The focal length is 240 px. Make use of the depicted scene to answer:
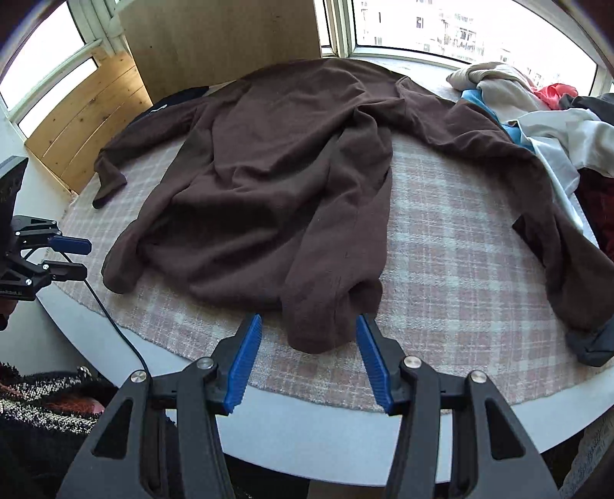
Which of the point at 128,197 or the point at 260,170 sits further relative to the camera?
the point at 128,197

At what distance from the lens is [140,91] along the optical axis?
488 mm

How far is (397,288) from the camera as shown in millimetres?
187

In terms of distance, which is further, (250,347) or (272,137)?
(272,137)

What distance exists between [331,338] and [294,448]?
9.9 cm

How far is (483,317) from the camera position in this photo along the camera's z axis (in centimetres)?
15.9

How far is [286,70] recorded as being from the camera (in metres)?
0.353

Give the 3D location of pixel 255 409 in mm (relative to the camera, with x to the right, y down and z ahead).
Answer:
(-42, 125, 160)

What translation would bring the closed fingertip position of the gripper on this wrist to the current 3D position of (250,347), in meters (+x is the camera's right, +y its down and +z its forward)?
(-0.025, 0.002, -0.038)

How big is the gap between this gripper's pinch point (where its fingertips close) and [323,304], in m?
0.021

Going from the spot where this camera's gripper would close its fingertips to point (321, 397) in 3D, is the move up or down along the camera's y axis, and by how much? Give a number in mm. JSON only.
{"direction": "down", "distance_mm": 72}

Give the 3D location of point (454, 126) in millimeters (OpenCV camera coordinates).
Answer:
(207, -182, 248)

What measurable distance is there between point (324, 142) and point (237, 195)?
0.122m

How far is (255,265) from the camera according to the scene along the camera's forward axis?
20.4 cm

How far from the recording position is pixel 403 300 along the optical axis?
181mm

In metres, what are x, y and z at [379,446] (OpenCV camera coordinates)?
(0.055, 0.146, 0.131)

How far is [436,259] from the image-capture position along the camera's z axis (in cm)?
19.0

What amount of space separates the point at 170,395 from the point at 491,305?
233mm

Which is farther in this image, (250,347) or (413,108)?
(413,108)

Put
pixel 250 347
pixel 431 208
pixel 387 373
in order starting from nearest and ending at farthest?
pixel 387 373 → pixel 250 347 → pixel 431 208

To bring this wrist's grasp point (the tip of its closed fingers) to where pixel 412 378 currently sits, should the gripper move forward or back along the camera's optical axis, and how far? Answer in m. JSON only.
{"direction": "back", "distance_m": 0.063}

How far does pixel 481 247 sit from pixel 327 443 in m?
0.221

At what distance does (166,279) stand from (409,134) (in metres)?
0.349

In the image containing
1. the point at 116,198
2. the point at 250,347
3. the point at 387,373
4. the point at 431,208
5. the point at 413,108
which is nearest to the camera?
the point at 387,373

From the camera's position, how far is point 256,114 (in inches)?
12.18

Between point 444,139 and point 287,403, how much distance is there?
33.2 cm

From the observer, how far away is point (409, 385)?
66 mm
